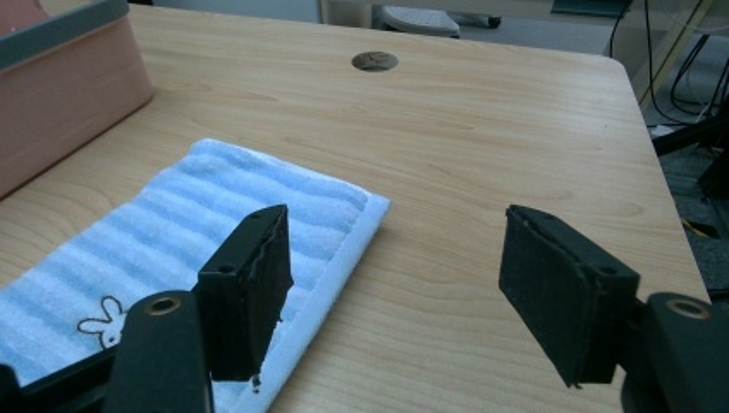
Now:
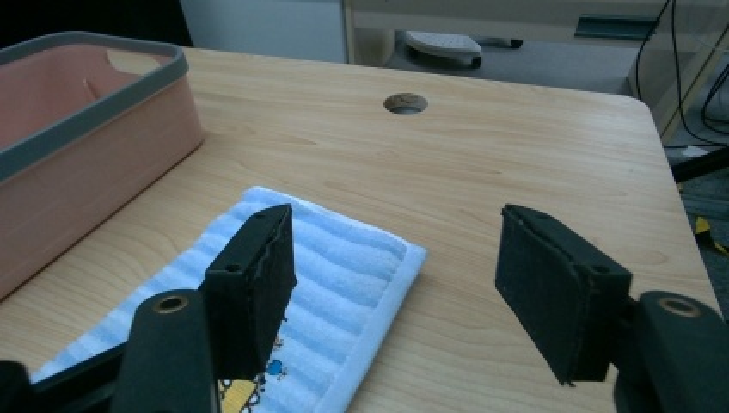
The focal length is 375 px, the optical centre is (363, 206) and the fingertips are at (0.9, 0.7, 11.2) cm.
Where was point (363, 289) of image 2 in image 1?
[319, 242]
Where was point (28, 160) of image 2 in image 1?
out of view
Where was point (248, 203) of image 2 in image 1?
[195, 156]
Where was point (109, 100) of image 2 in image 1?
[26, 35]
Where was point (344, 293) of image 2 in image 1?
[298, 247]
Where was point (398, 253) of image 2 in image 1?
[357, 203]
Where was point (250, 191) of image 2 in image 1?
[198, 144]
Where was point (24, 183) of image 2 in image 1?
out of view
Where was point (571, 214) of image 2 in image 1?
[544, 168]
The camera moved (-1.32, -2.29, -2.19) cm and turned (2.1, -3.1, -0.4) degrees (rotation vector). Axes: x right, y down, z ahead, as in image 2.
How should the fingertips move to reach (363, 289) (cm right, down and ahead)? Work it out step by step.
In image 1: (319, 242)
Lens distortion: small
Without the rotation = (319, 242) rotated by (-2.1, 3.1, 0.4) degrees = (339, 255)
Parallax in y = 255 − 289 = -34 px
Pixels from centre = 255 − 206 = 49 px
Depth = (focal length × move down − pixels from centre × move ahead) / parallax = (375 × (-2.29) − 49 × (-2.19)) / (-34) = (-858.75 − (-107.31)) / (-34) = -751.44 / (-34) = 22.1 cm
Right of the camera = (x − centre x) × depth / focal length = (363 − 363) × 22.1 / 375 = 0.0 cm
Down from the camera = (y − centre y) × depth / focal length = (289 − 206) × 22.1 / 375 = 4.9 cm
Offset = (right, down, depth) − fingertips = (0.0, 4.9, 22.1) − (0.9, 0.7, 11.2) = (-0.9, 4.2, 10.9) cm
Between the fingers? no
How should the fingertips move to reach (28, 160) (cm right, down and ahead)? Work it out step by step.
In image 1: out of view, so can't triangulate
Depth ≈ 23.5 cm
Right of the camera ≈ -21.2 cm
Down from the camera ≈ -2.9 cm
Offset = (right, down, depth) − fingertips = (-21.2, -2.9, 23.5) − (0.9, 0.7, 11.2) = (-22.1, -3.6, 12.3) cm
Between the fingers? no
